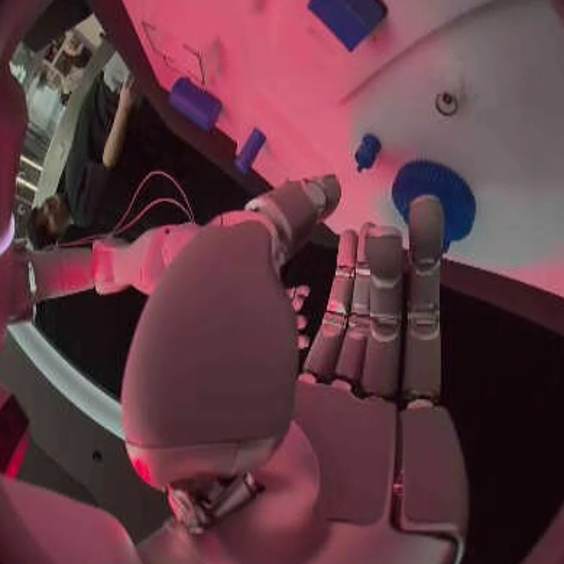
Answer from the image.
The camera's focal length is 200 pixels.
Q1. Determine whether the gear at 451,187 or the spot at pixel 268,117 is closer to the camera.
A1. the gear at 451,187

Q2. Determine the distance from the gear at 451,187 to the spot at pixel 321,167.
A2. 0.122 metres

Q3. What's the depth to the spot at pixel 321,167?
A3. 0.176 metres

